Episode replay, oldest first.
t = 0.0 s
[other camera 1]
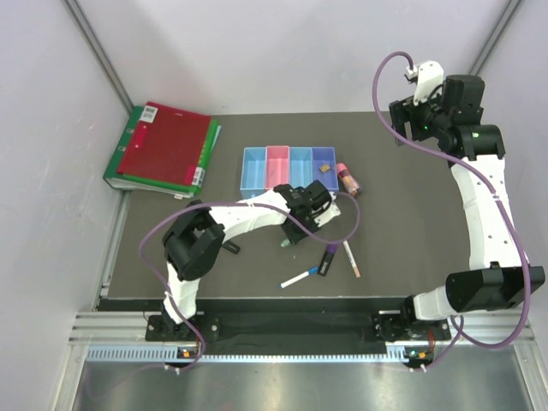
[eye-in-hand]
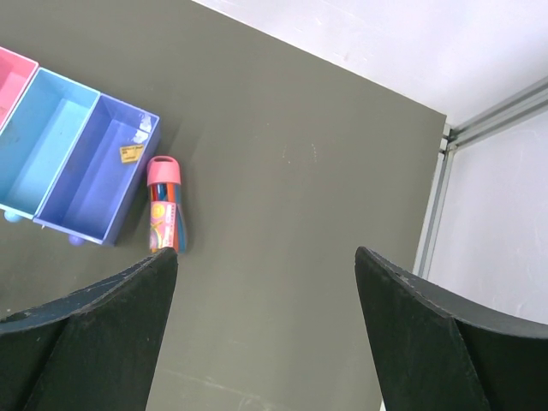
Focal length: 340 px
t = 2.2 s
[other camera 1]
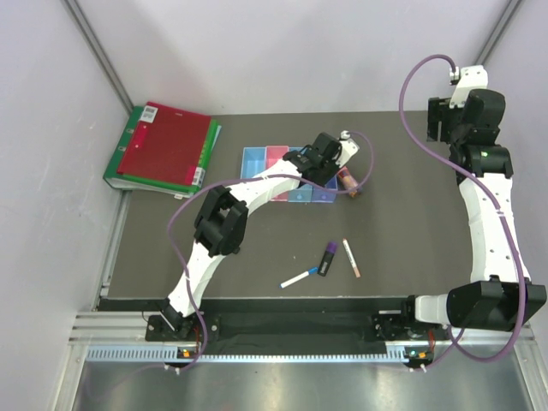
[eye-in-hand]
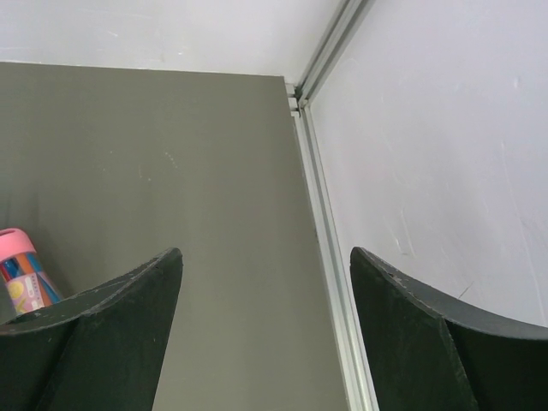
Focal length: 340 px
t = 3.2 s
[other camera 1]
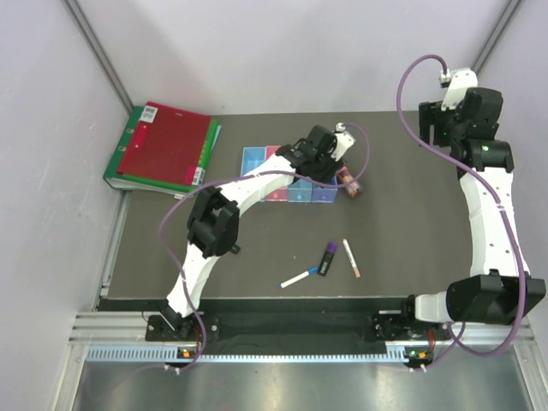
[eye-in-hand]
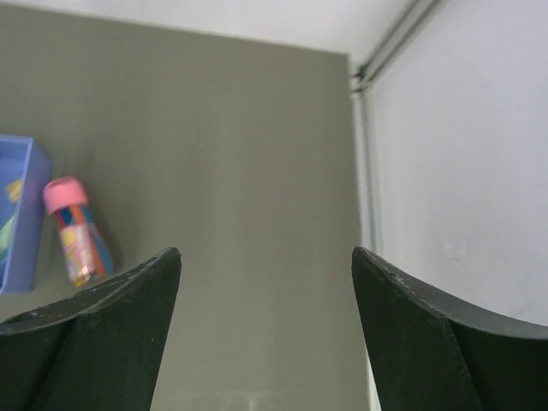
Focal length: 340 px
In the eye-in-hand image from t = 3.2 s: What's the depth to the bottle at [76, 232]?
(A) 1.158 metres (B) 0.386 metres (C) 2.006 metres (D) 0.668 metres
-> B
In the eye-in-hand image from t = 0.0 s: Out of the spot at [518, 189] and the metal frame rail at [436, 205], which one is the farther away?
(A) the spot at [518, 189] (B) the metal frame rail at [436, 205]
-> B
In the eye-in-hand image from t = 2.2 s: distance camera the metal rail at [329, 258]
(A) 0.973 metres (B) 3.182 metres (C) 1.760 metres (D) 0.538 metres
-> D
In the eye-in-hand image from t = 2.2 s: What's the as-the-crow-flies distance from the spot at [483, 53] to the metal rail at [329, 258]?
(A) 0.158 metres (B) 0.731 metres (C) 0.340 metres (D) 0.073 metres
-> C
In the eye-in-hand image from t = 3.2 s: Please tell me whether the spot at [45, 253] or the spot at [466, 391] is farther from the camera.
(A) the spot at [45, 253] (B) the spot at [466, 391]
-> A
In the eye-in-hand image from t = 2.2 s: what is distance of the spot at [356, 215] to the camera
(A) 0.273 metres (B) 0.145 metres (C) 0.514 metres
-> C
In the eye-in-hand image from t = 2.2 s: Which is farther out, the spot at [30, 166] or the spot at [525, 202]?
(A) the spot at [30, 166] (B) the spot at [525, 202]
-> A
